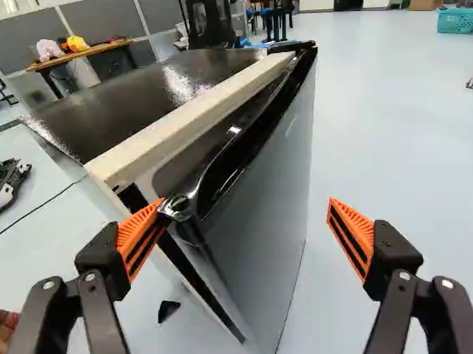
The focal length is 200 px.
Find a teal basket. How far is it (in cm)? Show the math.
Pixel: (460, 21)
Edges: (462, 7), (462, 33)
Size in pixels = 33 − 7 = 26 px
True size ≈ 35.1 cm
Distance = focal length × true size ÷ size in pixels = 200 × 35.1 ÷ 26 = 270.0 cm
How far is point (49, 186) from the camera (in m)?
1.501
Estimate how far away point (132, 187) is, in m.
0.211
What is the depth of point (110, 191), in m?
0.198
